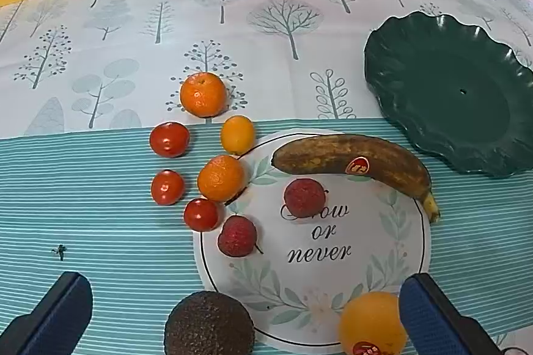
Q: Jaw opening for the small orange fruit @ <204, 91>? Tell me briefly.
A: The small orange fruit @ <204, 91>: about 44mm.
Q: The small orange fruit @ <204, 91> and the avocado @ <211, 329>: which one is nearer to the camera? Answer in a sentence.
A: The avocado is nearer the lens.
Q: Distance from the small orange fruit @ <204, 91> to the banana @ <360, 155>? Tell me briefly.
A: ~155mm
